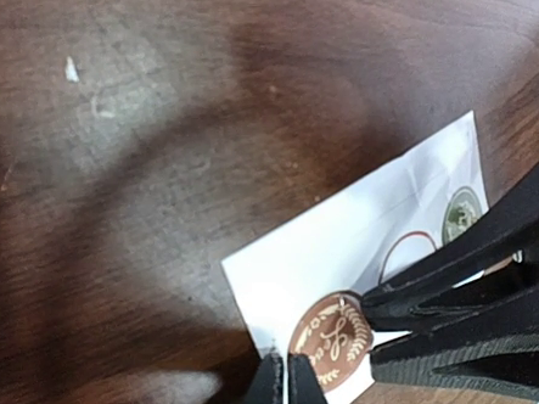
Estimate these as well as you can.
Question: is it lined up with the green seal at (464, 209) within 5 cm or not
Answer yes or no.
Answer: no

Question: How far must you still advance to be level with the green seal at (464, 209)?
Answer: roughly 6 cm

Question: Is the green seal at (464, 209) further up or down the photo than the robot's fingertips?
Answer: up

